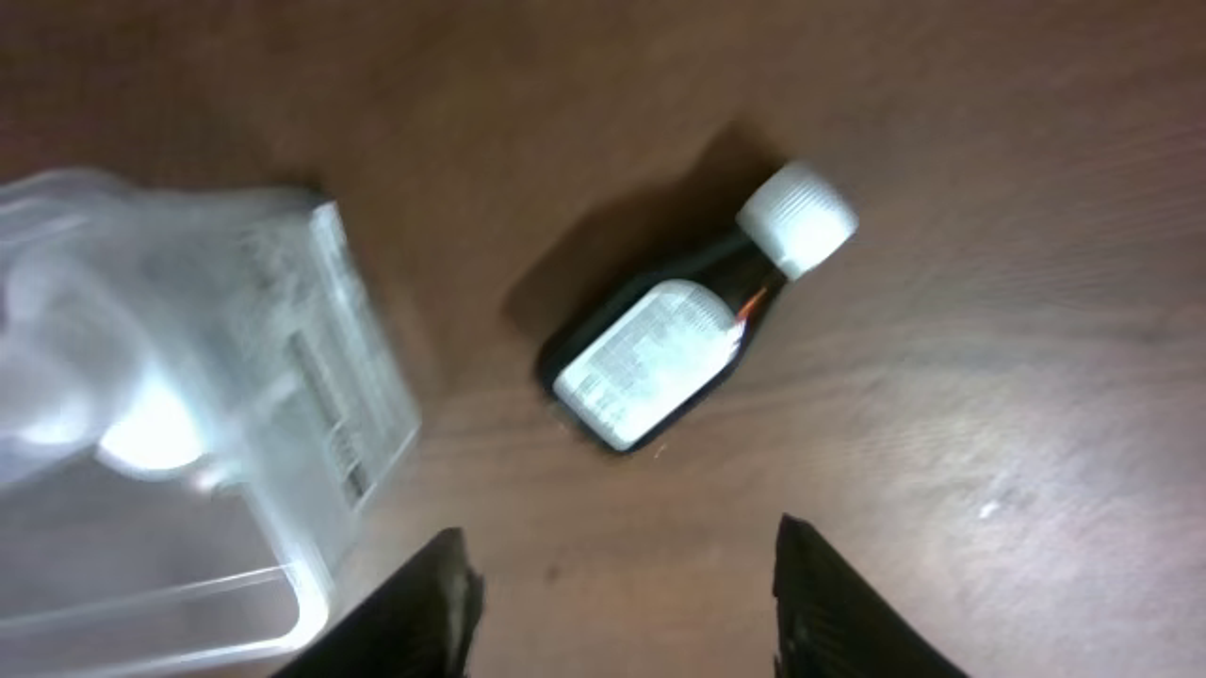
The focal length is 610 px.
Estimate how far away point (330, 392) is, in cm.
19.3
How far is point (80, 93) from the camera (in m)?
0.23
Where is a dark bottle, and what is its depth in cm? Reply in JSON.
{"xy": [643, 358], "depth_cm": 19.9}
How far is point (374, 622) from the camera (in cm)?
6.6
